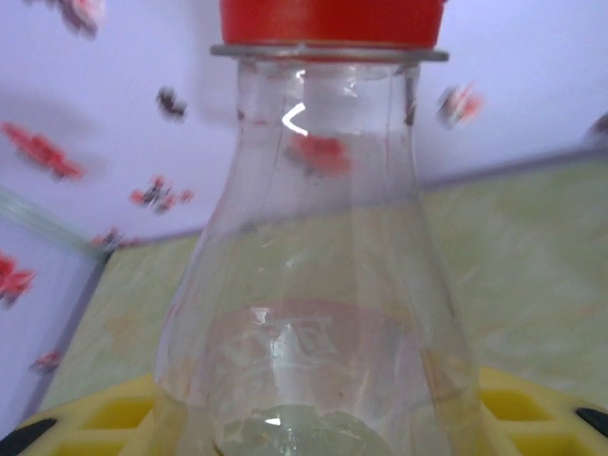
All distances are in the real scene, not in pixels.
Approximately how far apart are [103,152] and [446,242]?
47.9cm

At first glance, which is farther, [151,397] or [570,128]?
[570,128]

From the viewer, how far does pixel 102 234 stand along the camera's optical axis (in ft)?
2.461

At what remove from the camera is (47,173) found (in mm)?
595

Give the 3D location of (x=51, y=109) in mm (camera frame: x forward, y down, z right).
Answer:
(471, -153, -328)

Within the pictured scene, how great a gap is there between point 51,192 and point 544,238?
2.426ft

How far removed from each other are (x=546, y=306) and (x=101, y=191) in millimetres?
642

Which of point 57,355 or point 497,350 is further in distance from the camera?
point 57,355

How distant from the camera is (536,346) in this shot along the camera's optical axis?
0.315 meters

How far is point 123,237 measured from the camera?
0.745 meters

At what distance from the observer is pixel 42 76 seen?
42.7cm

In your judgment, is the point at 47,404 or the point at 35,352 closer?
the point at 47,404

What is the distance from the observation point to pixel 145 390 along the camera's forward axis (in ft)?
0.242

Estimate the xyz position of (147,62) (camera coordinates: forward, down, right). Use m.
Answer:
(0.388, -0.176, -0.168)

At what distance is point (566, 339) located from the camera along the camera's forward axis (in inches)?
12.06

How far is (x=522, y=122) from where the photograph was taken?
373 millimetres

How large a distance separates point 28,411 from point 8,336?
14.4cm

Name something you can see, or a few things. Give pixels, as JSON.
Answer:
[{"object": "bottle", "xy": [313, 313]}]
